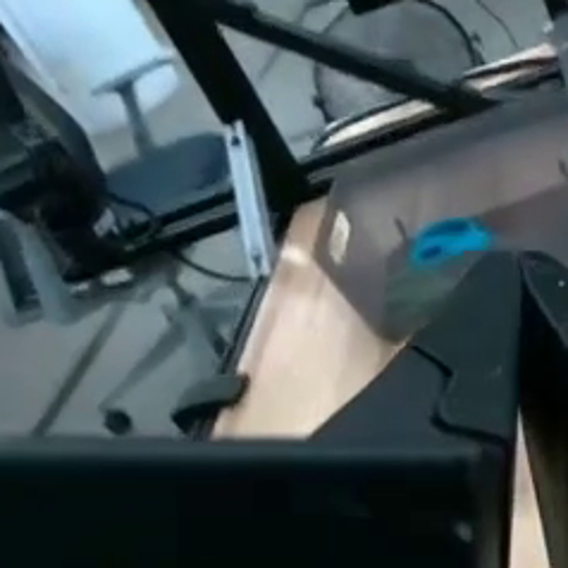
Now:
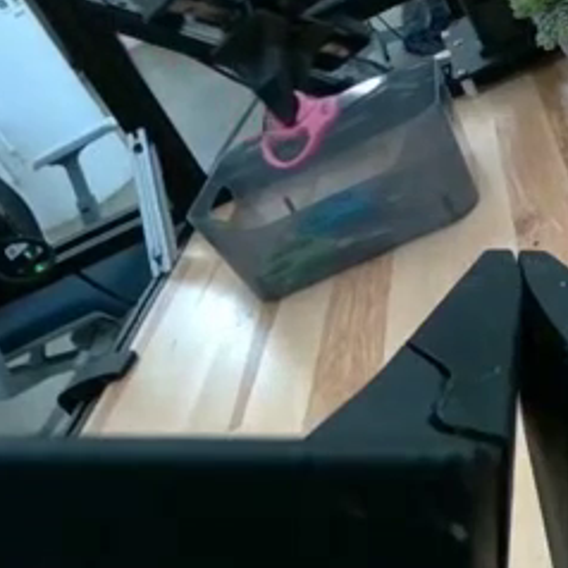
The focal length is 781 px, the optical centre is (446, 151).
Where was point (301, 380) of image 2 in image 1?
hidden
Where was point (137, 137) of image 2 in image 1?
[234, 129]
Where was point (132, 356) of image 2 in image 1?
[244, 381]
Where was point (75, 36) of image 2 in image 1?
[177, 27]
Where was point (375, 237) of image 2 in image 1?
hidden
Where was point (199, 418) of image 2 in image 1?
hidden
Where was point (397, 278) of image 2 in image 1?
hidden
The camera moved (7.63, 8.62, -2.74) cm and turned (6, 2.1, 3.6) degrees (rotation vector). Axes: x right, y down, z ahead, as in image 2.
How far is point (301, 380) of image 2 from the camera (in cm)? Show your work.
Same point in image 1: hidden, so can't triangulate
Depth by eye ≈ 45.3 cm
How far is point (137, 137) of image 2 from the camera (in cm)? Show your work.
Same point in image 1: (234, 129)
Lens distortion: small
Without the rotation = (234, 129) rotated by (-6, -2.1, -3.6) degrees = (204, 226)
Disparity in y = 226 - 137 = 89 px
Pixels from centre = 226 - 151 = 75 px
Depth = (focal length × move down - pixels from centre × move ahead) / disparity = (781 × 8.62 - 75 × (-2.74)) / 89 = (6732.22 - (-205.5)) / 89 = 6937.72 / 89 = 78.0 cm
